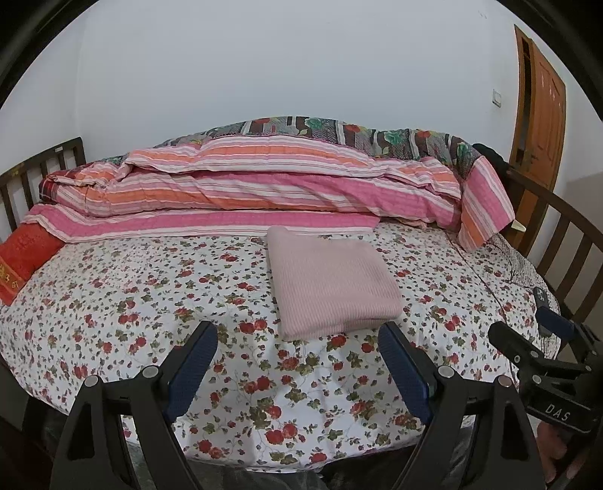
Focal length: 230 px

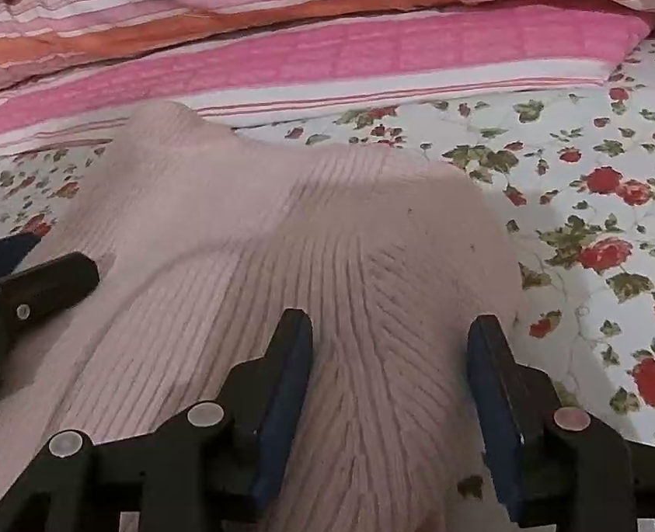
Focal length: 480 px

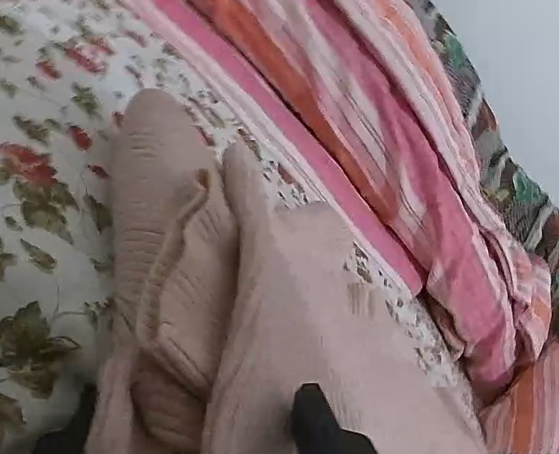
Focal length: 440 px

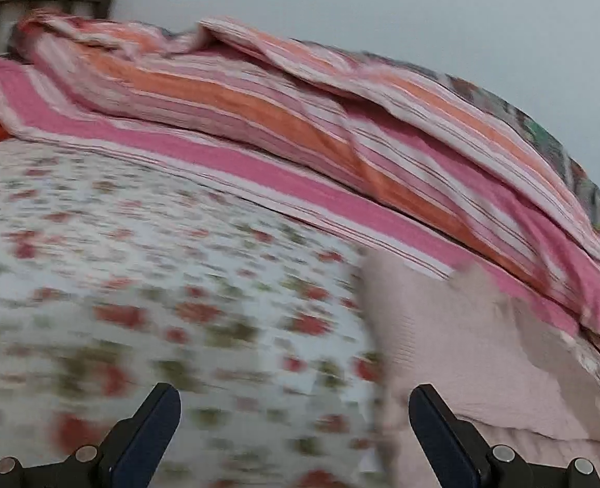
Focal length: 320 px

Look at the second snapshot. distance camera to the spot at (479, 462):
12.5 cm
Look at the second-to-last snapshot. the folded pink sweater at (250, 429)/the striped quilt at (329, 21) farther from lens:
the striped quilt
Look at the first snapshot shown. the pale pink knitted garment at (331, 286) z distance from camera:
38.6 cm
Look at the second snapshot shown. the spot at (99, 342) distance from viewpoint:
14.2 cm
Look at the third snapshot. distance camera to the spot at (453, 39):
61.2 cm
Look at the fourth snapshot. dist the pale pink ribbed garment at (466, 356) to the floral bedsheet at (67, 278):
30.1 cm
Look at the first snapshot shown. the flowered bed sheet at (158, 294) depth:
35.1 cm
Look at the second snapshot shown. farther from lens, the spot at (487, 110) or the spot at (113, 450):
the spot at (487, 110)
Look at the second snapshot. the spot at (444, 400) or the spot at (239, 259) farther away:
the spot at (239, 259)
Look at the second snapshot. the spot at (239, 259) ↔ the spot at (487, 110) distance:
15.9 cm
